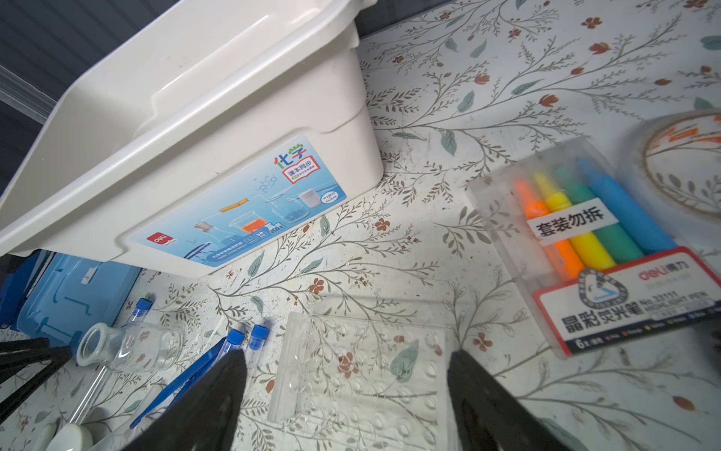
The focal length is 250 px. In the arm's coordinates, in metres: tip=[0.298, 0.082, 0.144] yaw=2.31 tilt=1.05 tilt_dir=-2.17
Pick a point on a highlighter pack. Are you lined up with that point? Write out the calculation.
Highlighter pack: at (612, 284)
Spot straight below the gripper: (404, 373)
Offset right in the image ≈ 0.143 m
Offset up in the image ≈ 0.044 m
Image right, in the arm's axes = (cos(yaw), sin(yaw)) = (cos(2.31), sin(2.31)) = (-0.674, 0.739)
Image up, in the arm's axes = (-sin(yaw), cos(yaw)) = (-0.739, -0.674)
Move = offset right × image right + offset up × image up = 0.143 × (-0.674, 0.739) + 0.044 × (-0.739, -0.674) = (-0.129, 0.076) m
Goal = tip + move = (0.298, 0.082) + (-0.129, 0.076) = (0.169, 0.158) m
Length of the move = √((-0.129)² + 0.076²) = 0.150 m
Lined up (within 0.02 m)? 0.150 ≥ 0.02, so no
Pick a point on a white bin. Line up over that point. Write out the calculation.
White bin: at (216, 119)
Spot straight below the gripper: (404, 373)
Offset right in the image ≈ -0.074 m
Offset up in the image ≈ 0.125 m
Image right, in the arm's axes = (cos(yaw), sin(yaw)) = (cos(2.31), sin(2.31)) = (-0.674, 0.739)
Image up, in the arm's axes = (-sin(yaw), cos(yaw)) = (-0.739, -0.674)
Move = offset right × image right + offset up × image up = -0.074 × (-0.674, 0.739) + 0.125 × (-0.739, -0.674) = (-0.042, -0.139) m
Goal = tip + move = (0.298, 0.082) + (-0.042, -0.139) = (0.256, -0.057) m
Length of the move = √((-0.042)² + (-0.139)²) = 0.145 m
Lined up already (within 0.02 m)? 0.145 ≥ 0.02, so no
